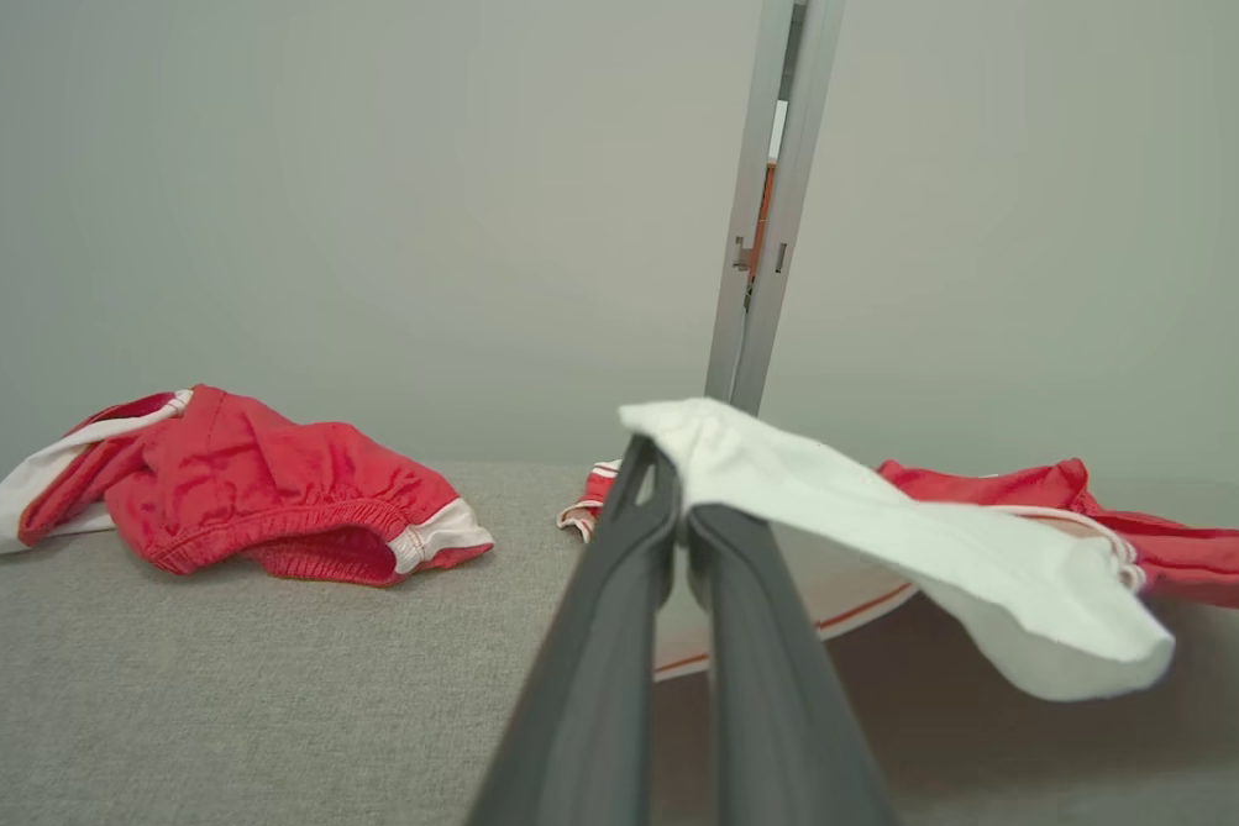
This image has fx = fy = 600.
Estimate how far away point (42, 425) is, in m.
0.665
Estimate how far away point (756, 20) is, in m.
0.596
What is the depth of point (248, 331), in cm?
65.4
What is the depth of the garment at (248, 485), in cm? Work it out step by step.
Actual size ~ 25.4 cm
Edge pixels: (26, 460), (471, 511)
Size in pixels = sqrt((471 - 26)**2 + (511 - 460)**2) = 448 px
Distance = focal length * actual size / size in pixels = 600 * 25.4 / 448 = 34.0 cm
